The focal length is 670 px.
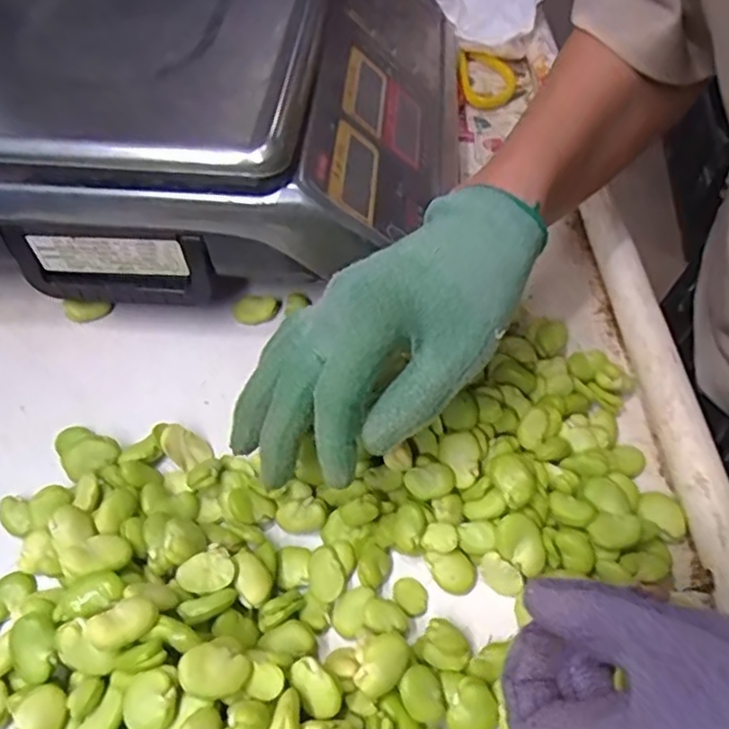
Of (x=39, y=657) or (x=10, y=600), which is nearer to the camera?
(x=39, y=657)

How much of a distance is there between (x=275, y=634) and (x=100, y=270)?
0.747 feet

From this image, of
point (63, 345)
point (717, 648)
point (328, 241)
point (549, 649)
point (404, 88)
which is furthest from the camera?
point (404, 88)

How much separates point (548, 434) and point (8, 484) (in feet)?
0.937

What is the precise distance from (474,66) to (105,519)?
500 millimetres

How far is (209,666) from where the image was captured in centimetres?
24.8

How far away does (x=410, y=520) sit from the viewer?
0.314m

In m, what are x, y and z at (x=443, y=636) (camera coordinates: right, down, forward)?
(0.035, 0.120, 0.285)

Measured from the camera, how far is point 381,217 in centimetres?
38.7

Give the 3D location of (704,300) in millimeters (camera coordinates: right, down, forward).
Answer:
(237, -44, 466)

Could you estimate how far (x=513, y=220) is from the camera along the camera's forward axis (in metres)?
0.292

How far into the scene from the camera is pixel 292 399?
0.937ft

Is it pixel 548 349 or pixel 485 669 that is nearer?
pixel 485 669

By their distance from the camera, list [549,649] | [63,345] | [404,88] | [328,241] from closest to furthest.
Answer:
1. [549,649]
2. [328,241]
3. [63,345]
4. [404,88]

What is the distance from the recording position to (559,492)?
32.0 cm

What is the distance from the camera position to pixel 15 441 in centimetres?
36.8

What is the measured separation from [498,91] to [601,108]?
0.258 meters

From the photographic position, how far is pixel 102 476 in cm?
34.0

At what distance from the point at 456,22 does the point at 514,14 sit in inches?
2.18

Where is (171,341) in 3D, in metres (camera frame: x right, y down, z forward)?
(-0.119, -0.013, 0.412)

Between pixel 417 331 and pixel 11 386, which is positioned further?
pixel 11 386

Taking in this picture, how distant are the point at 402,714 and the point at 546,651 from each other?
0.071m

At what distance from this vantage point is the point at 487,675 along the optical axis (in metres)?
0.278
